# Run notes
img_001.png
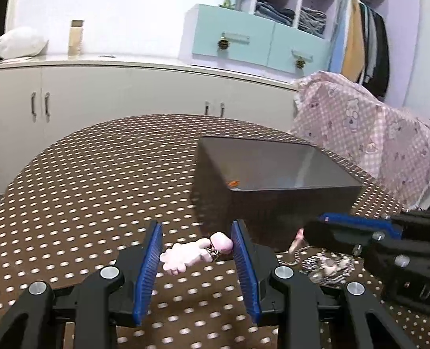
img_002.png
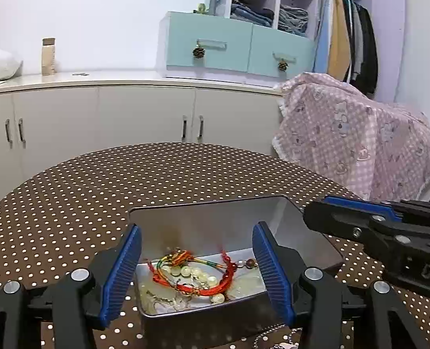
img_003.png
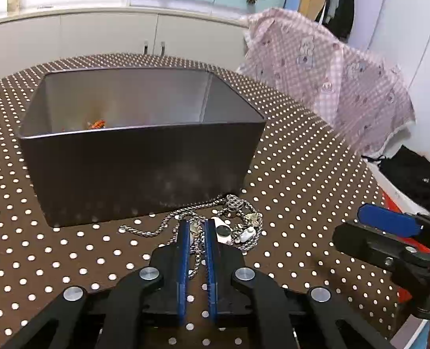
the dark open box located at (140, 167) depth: 126 millimetres.
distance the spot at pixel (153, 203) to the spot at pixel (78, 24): 881 millimetres.
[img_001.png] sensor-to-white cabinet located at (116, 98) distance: 894 millimetres.
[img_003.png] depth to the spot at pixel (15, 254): 103 millimetres.
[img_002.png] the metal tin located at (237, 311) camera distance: 122 millimetres.
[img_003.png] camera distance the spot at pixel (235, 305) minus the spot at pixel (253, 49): -904 millimetres.
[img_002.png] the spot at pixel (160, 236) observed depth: 196 millimetres.
